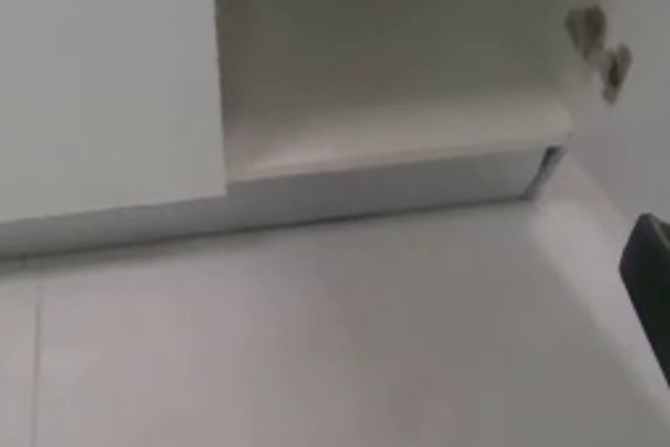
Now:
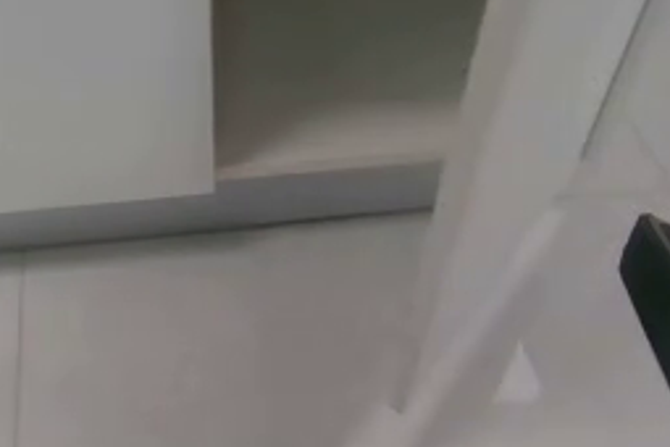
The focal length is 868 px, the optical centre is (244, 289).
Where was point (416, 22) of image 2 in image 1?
[427, 20]
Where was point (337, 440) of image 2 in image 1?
[353, 441]
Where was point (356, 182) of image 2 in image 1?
[369, 182]
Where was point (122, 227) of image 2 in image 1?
[136, 232]
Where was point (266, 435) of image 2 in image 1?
[281, 437]
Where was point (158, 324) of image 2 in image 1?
[173, 328]
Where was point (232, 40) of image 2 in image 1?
[242, 44]
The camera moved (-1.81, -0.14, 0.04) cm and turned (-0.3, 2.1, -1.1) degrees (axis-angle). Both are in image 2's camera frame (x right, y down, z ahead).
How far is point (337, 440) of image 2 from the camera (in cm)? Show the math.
Same point in image 1: (353, 441)
Lens distortion: small
Without the rotation = (353, 441) rotated by (0.3, -2.1, 1.1) degrees = (318, 437)
Parallax in x = 318 - 337 = -19 px
Pixels from centre = 318 - 244 = 74 px
Depth = (focal length × move right - pixels from centre × move ahead) / parallax = (868 × (-1.81) - 74 × 0.04) / (-19) = (-1571.08 - 2.96) / (-19) = -1574.04 / (-19) = 82.8 cm
